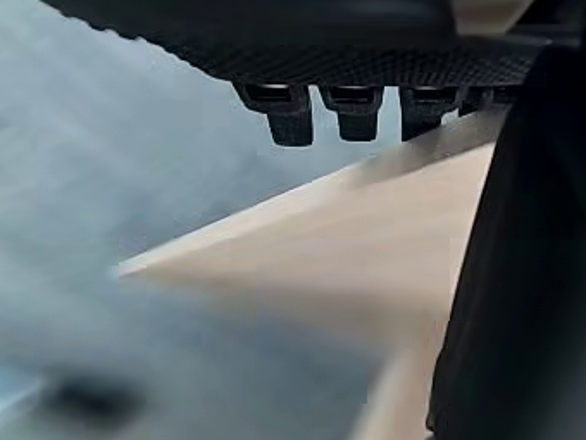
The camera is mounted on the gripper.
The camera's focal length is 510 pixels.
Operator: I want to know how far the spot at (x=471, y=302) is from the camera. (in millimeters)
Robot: 57 millimeters.
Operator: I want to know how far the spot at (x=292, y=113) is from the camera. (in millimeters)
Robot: 127 millimeters.
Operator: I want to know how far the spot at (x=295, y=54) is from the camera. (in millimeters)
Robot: 69 millimeters.
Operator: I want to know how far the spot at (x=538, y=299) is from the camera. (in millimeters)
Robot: 47 millimeters.
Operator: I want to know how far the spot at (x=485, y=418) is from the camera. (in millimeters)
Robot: 55 millimeters.
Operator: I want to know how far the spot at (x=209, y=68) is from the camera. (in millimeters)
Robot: 83 millimeters.
